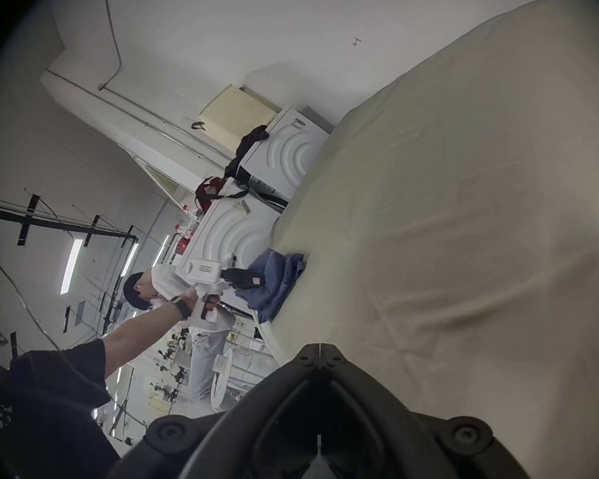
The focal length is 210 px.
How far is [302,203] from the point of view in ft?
2.521

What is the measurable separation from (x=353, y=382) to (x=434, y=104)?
46.2 cm

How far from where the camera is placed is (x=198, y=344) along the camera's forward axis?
105.9cm

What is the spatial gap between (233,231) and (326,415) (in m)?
1.058

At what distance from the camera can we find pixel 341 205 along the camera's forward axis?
0.447m

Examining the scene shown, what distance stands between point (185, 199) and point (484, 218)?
559.7 centimetres

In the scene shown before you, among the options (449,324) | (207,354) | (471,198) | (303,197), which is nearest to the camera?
(449,324)

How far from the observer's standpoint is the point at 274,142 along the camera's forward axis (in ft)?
3.841

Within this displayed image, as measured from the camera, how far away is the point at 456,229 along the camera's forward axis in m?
0.165

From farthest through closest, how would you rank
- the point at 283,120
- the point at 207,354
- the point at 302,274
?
the point at 283,120 → the point at 207,354 → the point at 302,274

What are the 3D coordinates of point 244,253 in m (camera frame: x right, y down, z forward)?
(-0.282, 0.070, 1.078)

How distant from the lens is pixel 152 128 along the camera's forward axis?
65.53 inches

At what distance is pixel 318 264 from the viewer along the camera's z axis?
1.293 feet

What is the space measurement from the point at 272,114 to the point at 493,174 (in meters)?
1.559

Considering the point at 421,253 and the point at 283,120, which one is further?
the point at 283,120

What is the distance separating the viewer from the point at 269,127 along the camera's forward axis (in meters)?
1.167

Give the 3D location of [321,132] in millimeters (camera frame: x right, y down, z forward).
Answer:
(133, -706, 1295)

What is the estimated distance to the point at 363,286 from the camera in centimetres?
24.8

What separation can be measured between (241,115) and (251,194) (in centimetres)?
67.3

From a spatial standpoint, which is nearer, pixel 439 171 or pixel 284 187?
pixel 439 171

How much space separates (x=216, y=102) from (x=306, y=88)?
0.625m

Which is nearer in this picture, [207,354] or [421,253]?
[421,253]

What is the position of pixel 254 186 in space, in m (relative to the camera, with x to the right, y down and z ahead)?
(-0.263, -0.305, 1.209)
